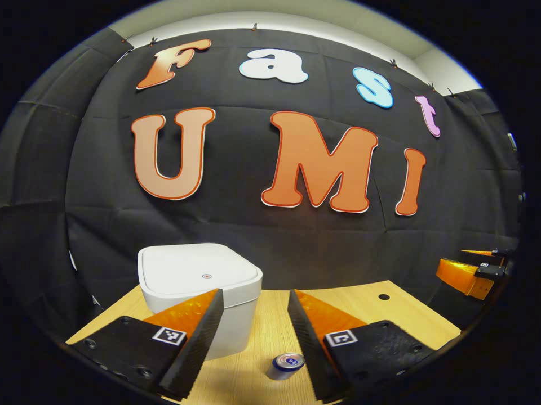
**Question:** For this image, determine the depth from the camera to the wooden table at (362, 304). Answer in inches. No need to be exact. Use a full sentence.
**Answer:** The wooden table at (362, 304) sits 21 inches from the camera.

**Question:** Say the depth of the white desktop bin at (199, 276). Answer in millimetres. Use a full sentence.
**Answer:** The white desktop bin at (199, 276) appears at a camera distance of 259 millimetres.

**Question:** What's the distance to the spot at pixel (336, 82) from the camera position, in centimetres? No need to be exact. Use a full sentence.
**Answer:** In this image, the depth of the spot at pixel (336, 82) is roughly 48 centimetres.

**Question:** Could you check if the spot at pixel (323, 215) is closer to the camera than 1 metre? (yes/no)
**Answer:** Yes

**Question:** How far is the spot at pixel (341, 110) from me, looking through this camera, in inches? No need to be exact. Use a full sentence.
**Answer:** In camera coordinates, the spot at pixel (341, 110) has a depth of 20 inches.

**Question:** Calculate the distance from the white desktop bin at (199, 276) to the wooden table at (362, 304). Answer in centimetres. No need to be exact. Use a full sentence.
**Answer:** Measured point to point, the white desktop bin at (199, 276) and the wooden table at (362, 304) are 64 centimetres apart.

